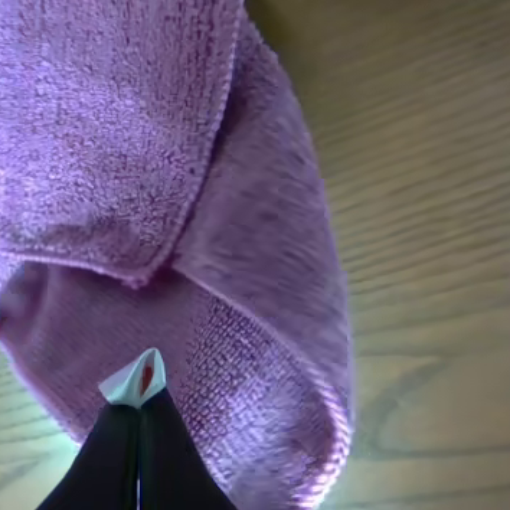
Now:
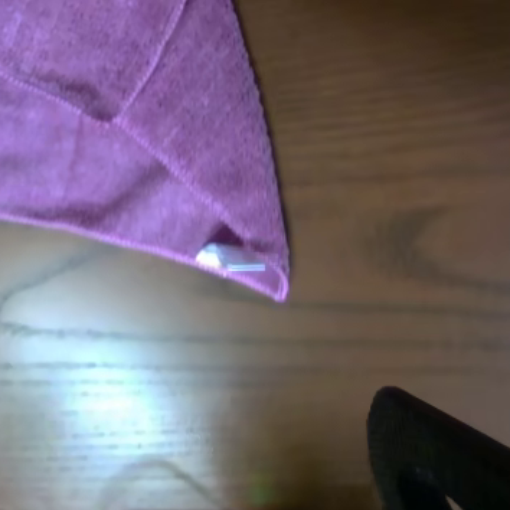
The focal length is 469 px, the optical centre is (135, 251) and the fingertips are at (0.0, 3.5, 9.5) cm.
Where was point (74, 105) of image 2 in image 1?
[92, 263]
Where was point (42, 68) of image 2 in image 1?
[48, 227]
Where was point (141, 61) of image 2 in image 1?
[182, 172]
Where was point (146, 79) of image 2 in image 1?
[195, 196]
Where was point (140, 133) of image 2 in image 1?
[198, 268]
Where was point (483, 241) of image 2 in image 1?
out of view
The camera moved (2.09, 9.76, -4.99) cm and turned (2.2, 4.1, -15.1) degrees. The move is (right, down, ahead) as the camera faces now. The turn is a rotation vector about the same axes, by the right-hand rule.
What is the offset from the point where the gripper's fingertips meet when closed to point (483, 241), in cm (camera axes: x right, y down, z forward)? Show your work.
Match in image 1: out of view, so can't triangulate
Estimated depth ~ 24.1 cm
Right of the camera ~ 18.1 cm
Down from the camera ~ -0.5 cm
Offset = (right, down, depth) - fingertips = (18.1, -0.5, 24.1) - (0.0, 3.5, 9.5) = (18.1, -4.0, 14.6) cm
Between the fingers? no
